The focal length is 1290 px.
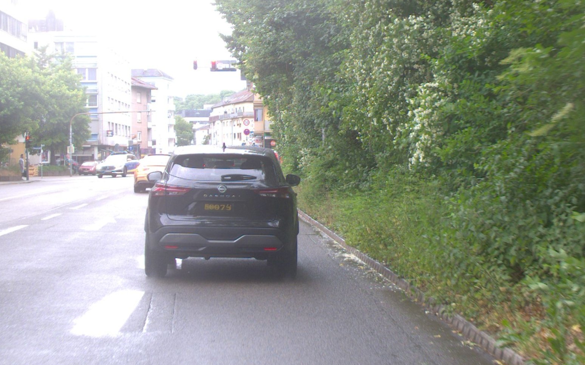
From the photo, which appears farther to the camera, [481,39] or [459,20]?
[459,20]

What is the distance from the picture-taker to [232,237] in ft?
47.2

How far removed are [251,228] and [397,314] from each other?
8.37 ft

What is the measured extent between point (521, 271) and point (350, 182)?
53.7 ft

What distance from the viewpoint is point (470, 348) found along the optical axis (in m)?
10.3

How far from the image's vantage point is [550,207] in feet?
36.4

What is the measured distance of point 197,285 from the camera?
14.6 m

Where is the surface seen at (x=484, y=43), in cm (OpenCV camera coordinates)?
(200, -143, 1351)

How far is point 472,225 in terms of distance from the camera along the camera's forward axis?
11.5 meters

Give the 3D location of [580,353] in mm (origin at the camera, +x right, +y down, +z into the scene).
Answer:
(1880, 1112, 8498)

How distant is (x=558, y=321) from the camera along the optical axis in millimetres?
9456

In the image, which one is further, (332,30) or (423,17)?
(332,30)

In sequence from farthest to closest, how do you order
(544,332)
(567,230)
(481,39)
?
(481,39) > (567,230) > (544,332)

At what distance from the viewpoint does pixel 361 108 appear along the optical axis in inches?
846

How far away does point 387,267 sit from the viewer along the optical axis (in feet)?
55.8

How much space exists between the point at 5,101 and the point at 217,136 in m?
66.2

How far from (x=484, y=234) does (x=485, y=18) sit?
14.2 feet

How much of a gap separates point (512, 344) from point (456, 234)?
7.69ft

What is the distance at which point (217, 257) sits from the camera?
14.4 metres

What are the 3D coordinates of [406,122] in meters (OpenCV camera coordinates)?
(1.43, -0.75, 16.32)

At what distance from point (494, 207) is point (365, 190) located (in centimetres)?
1543

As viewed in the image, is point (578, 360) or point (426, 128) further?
point (426, 128)

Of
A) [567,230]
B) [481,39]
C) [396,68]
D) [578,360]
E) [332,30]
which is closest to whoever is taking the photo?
[578,360]
